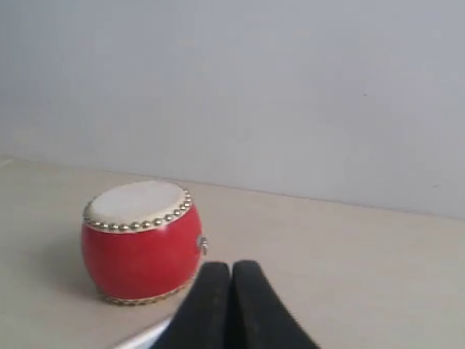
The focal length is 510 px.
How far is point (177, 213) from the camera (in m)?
0.552
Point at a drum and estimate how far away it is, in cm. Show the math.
Pixel: (143, 244)
Edge pixels: (83, 259), (201, 225)
Size in the image = √((201 - 83)² + (259 - 225)²) = 123 px
Actual size ≈ 13.5 cm
Depth = focal length × actual size / size in the image = 510 × 13.5 / 123 = 56.0 cm
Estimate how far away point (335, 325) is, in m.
0.508
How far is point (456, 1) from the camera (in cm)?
58.5
